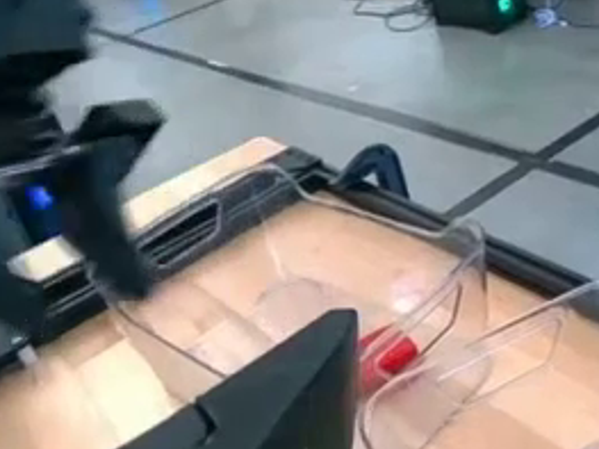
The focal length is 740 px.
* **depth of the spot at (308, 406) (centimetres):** 8.1
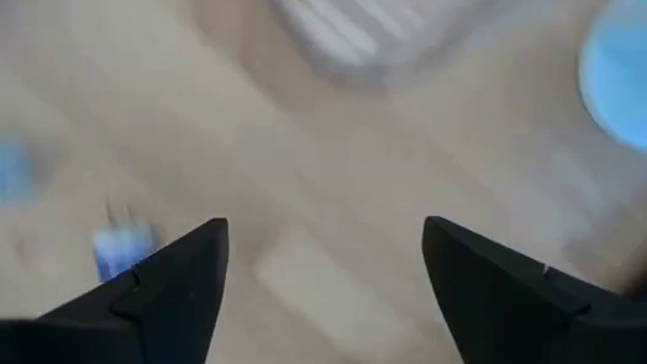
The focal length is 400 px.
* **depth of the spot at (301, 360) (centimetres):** 28.3
